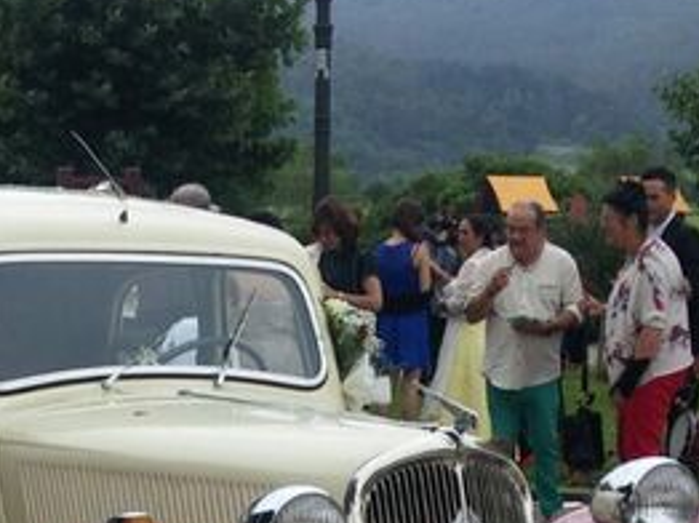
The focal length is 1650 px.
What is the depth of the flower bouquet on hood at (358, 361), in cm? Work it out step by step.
Edge pixels: (348, 302), (371, 410)
Actual size ≈ 36.2 cm
Size in the image = sqrt((371 - 348)^2 + (410 - 302)^2) = 110 px
Depth = focal length * actual size / size in the image = 1650 * 36.2 / 110 = 543.0 cm
